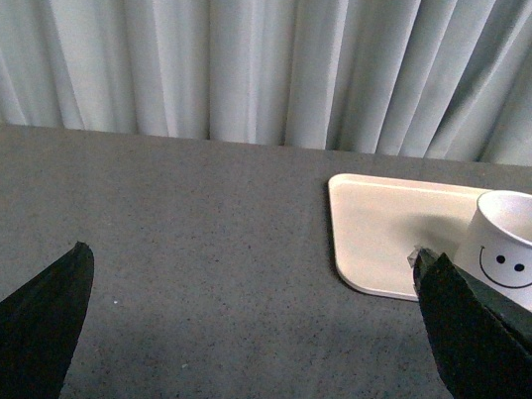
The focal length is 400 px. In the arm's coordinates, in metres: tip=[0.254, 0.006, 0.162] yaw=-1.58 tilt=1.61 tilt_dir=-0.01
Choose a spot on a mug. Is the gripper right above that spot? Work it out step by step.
Mug: at (495, 249)
Where the gripper would land: below the image
Gap right in the image ≈ 0.255 m
Gap up in the image ≈ 0.207 m
Image right, in the arm's axes = (cos(yaw), sin(yaw)) = (cos(-1.58), sin(-1.58)) = (-0.009, -1.000)
Image up, in the arm's axes = (-sin(yaw), cos(yaw)) = (1.000, -0.009)
Move = gap right × image right + gap up × image up = 0.255 × (-0.009, -1.000) + 0.207 × (1.000, -0.009) = (0.205, -0.257) m
New position = tip + move = (0.254, 0.006) + (0.205, -0.257) = (0.459, -0.251) m
Length of the move = √(0.205² + (-0.257)²) = 0.329 m
Lined up (within 0.02 m)? 0.329 ≥ 0.02, so no
